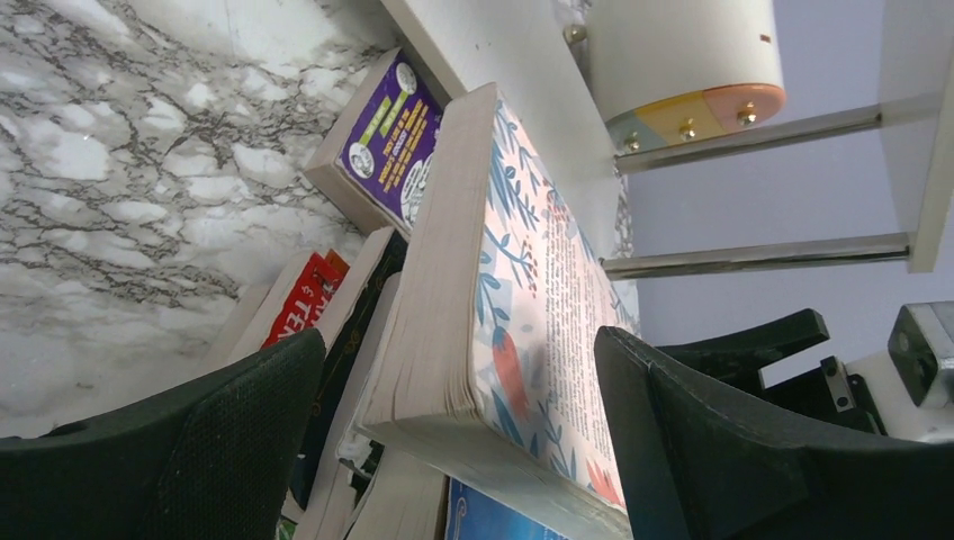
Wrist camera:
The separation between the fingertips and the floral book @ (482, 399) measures 4.6 centimetres.
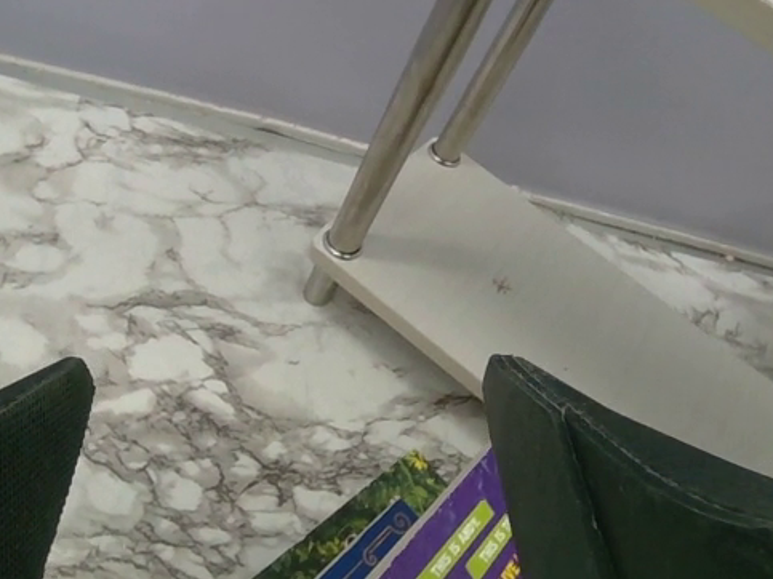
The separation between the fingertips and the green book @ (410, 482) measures 22.1 centimetres.
